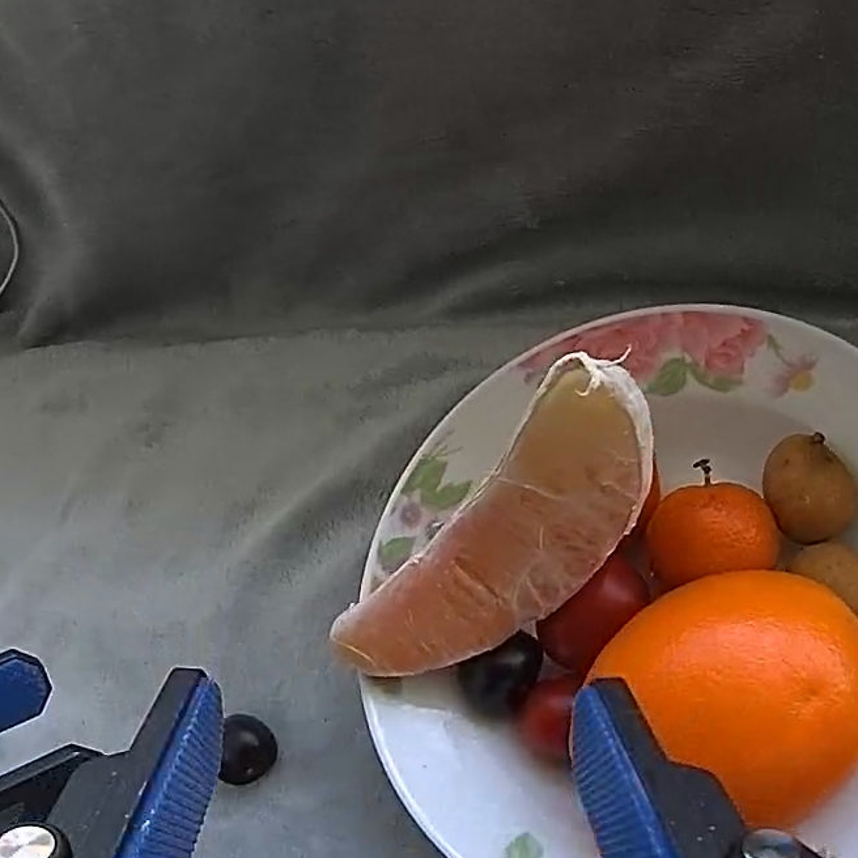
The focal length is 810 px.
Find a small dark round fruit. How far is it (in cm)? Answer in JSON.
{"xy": [497, 679], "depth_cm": 21.3}
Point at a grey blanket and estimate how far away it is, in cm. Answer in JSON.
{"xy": [824, 0], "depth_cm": 15.6}
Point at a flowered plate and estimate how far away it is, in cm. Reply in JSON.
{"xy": [729, 378], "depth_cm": 22.6}
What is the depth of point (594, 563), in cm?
19.0
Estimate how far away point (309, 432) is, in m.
0.31
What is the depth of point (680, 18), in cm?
18.0
